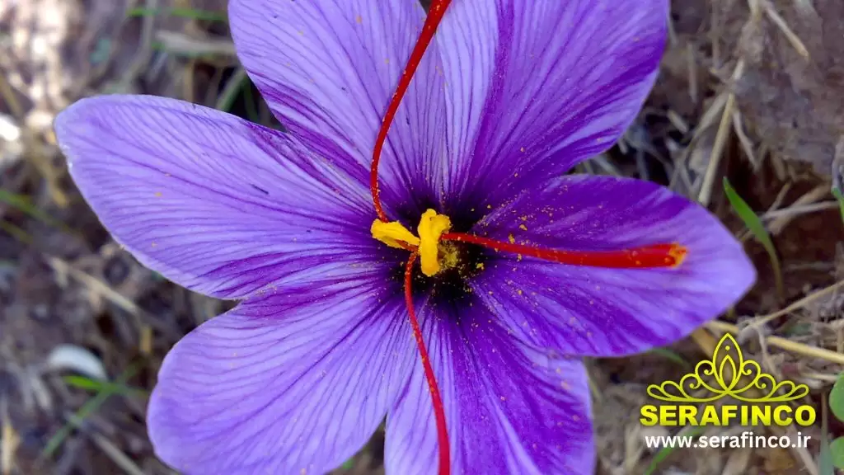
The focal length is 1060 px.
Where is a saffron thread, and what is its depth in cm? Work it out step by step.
Location: (586, 256)
Edges: (441, 237), (682, 261)
Apparent span = sqrt((682 - 441)**2 + (261 - 237)**2) = 242 px
Physical span ~ 2.4 cm
Depth = focal length * physical span / apparent span = 1060 * 2.4 / 242 = 10.5 cm
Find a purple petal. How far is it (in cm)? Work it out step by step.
Location: (213, 195)
Edges: (58, 138), (375, 250)
Apparent span = sqrt((375 - 58)**2 + (250 - 138)**2) = 336 px
Physical span ~ 3.6 cm
Depth = focal length * physical span / apparent span = 1060 * 3.6 / 336 = 11.4 cm
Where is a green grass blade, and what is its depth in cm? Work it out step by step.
Location: (755, 232)
Edges: (725, 176), (784, 297)
Apparent span = sqrt((784 - 725)**2 + (297 - 176)**2) = 135 px
Physical span ~ 1.7 cm
Depth = focal length * physical span / apparent span = 1060 * 1.7 / 135 = 13.3 cm
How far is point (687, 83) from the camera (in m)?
0.150
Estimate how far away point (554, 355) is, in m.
0.113
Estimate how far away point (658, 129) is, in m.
0.153
